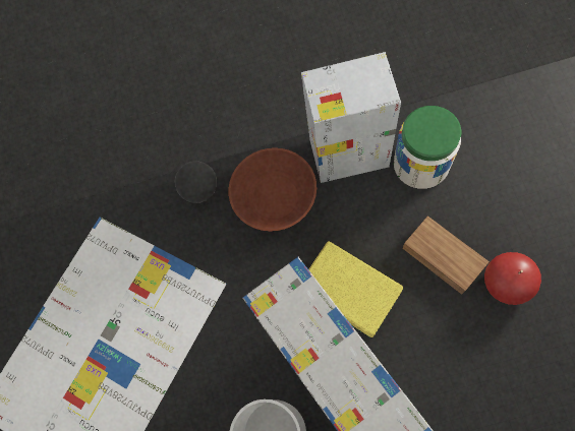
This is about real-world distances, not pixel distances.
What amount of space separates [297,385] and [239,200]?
0.25 m

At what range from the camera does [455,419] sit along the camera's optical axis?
0.67 meters

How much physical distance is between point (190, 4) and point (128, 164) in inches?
20.94

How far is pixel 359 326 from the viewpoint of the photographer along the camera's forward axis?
681 mm

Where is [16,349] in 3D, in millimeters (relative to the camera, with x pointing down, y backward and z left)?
(178, -745, 360)

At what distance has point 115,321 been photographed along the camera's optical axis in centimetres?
74.4

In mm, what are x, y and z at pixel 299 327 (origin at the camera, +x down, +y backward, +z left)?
(87, -439, -9)

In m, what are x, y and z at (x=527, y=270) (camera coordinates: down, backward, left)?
(0.064, -0.660, -0.275)

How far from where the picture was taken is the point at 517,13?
1.57 m

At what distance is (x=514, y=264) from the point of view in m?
0.66

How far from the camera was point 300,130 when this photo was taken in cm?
152.4

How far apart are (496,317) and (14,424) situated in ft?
2.03

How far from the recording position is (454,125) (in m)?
0.68

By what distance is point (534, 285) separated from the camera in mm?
660

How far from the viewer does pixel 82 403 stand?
715 mm

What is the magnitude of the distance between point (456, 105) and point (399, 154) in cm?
14.8

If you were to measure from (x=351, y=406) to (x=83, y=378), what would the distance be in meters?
0.44

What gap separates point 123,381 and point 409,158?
0.46 m
